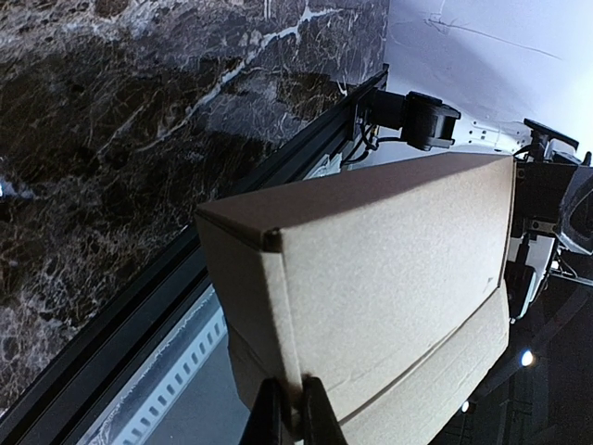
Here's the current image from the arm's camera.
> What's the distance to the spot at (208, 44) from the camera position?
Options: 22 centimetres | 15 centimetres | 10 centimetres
15 centimetres
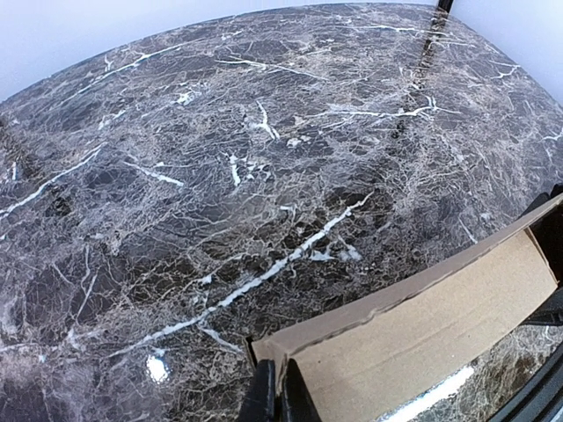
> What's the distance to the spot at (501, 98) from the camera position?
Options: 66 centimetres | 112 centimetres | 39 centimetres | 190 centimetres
39 centimetres
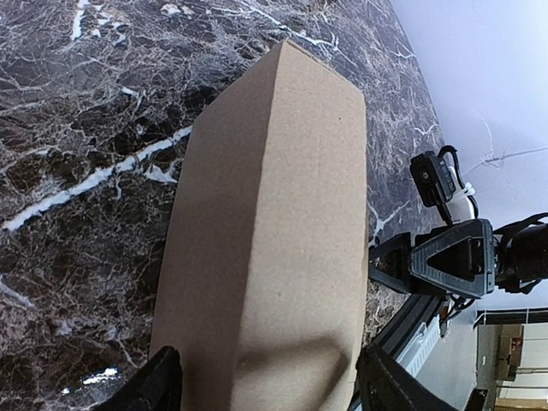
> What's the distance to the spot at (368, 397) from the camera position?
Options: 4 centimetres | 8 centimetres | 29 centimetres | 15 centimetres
8 centimetres
